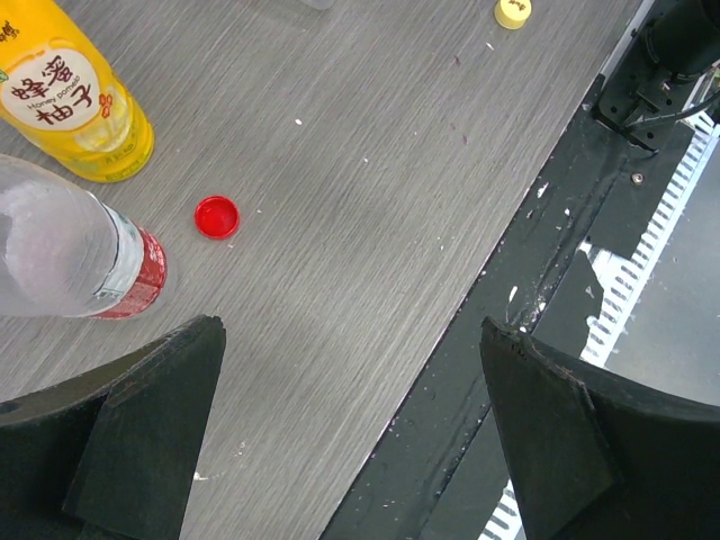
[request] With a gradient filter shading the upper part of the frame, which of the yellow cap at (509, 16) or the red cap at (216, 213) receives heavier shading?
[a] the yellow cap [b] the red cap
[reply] a
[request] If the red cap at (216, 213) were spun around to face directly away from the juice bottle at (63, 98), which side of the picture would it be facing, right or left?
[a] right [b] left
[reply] a
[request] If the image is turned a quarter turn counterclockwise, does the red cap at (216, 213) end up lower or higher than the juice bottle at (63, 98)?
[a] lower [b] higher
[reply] b
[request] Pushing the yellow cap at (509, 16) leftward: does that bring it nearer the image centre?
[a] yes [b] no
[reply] a
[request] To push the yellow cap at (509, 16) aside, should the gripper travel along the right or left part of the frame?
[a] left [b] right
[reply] b
